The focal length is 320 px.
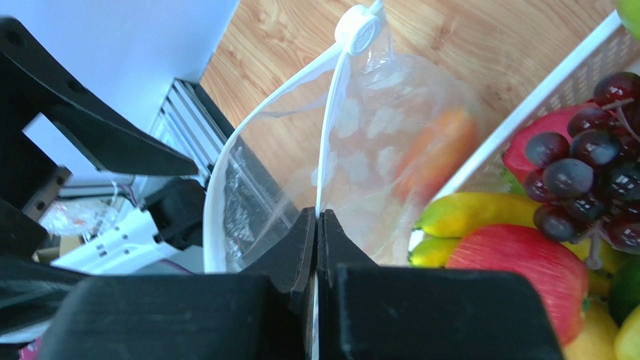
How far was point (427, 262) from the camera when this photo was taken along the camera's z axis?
23.2cm

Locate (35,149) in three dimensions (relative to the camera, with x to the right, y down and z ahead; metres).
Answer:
(-0.172, -0.018, 0.196)

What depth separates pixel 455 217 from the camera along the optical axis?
23.8cm

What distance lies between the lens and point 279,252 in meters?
0.093

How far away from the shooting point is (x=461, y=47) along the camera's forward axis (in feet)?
1.100

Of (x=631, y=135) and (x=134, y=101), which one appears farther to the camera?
(x=134, y=101)

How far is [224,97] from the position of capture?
0.553m

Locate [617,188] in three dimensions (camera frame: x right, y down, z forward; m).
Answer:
(0.146, 0.005, 0.154)

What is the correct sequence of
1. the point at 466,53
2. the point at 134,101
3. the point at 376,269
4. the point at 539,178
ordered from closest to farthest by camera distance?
1. the point at 376,269
2. the point at 539,178
3. the point at 466,53
4. the point at 134,101

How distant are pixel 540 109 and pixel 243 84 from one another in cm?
42.0

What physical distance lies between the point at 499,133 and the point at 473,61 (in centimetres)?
12.6

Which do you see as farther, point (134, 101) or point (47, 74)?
point (134, 101)

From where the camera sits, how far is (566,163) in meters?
0.161

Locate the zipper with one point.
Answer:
(328, 127)

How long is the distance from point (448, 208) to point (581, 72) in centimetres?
13.1

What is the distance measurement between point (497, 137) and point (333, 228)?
0.620 ft

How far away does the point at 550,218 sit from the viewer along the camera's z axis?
0.185m

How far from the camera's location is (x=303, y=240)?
0.339 ft
